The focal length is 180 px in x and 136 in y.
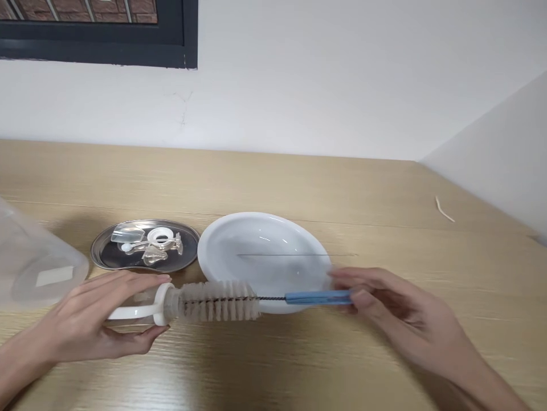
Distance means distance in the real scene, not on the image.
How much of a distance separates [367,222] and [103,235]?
1.891 feet

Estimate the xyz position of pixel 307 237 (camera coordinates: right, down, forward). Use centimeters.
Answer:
(5.1, 7.2, 34.3)

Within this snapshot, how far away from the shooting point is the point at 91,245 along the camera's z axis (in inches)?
8.73

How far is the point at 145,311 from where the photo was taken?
14.2 cm

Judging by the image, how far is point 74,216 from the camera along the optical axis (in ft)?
0.843

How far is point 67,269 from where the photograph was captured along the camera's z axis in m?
0.189

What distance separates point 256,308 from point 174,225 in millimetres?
219

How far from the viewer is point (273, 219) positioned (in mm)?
333

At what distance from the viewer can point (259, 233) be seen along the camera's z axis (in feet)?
1.031

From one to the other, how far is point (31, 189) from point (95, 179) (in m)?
0.177

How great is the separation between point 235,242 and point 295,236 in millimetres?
103

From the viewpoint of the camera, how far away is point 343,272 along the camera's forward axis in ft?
0.794

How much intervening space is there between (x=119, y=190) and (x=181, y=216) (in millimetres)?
208

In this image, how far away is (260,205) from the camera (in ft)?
1.500

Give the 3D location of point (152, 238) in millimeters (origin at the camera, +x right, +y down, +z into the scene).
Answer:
(-222, 86, 282)

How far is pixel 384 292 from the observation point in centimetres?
25.6

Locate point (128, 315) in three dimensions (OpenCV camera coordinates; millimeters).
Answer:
(-132, 140, 132)
